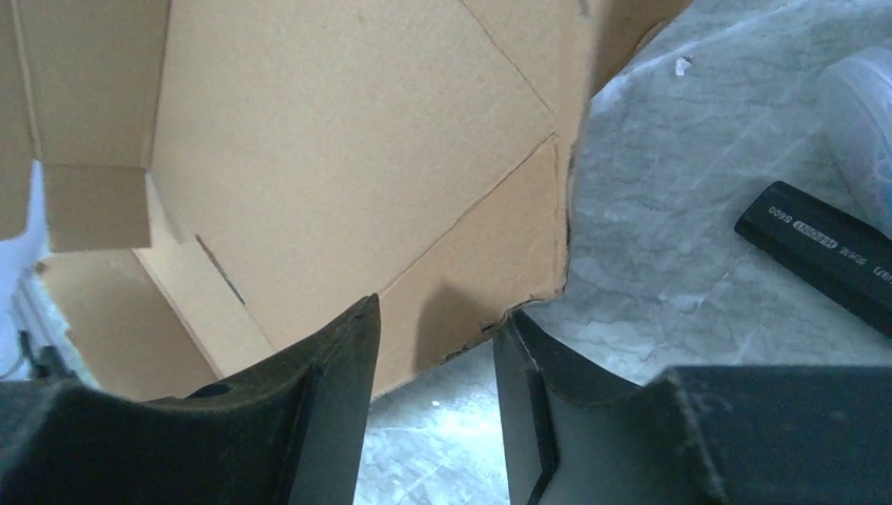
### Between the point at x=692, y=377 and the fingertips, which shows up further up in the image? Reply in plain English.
In the image, the fingertips appear further up.

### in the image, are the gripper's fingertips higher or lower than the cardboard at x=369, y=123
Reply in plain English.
In the image, the gripper's fingertips appear lower than the cardboard at x=369, y=123.

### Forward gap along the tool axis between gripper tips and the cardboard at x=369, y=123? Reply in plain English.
Approximately 0.082m.

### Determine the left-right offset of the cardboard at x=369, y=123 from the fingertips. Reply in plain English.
Estimate: 0.030m to the left.

